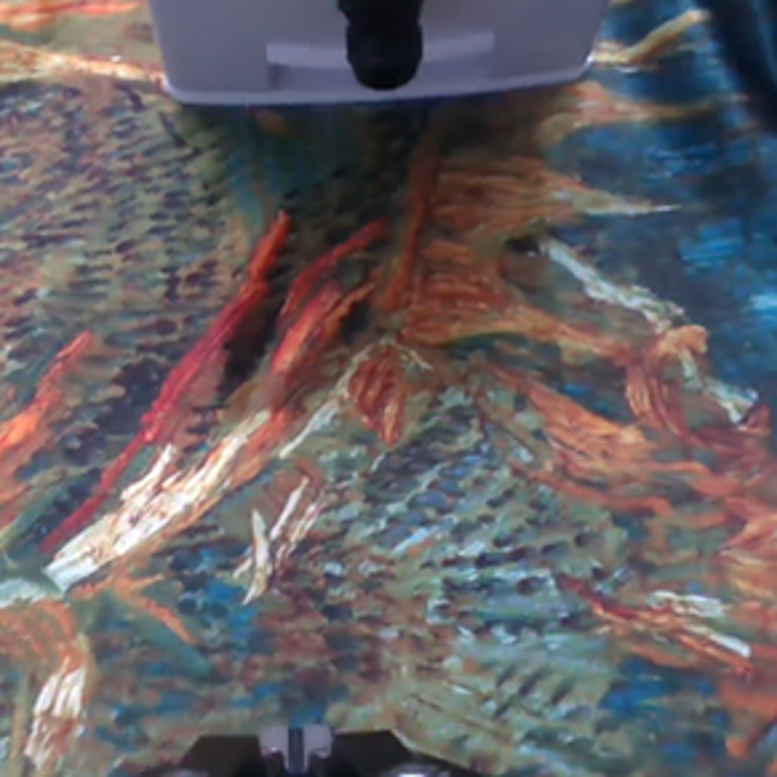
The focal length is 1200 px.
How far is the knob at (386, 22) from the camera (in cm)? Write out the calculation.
Physical span: about 2.3 cm
Endpoints: (348, 22), (417, 22)
Span in pixels = 417 - 348 = 69 px
Distance from the camera = focal length * physical span / span in pixels = 1200 * 2.3 / 69 = 40.0 cm
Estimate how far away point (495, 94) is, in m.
0.48
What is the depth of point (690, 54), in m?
0.48
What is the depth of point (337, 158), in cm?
47.4
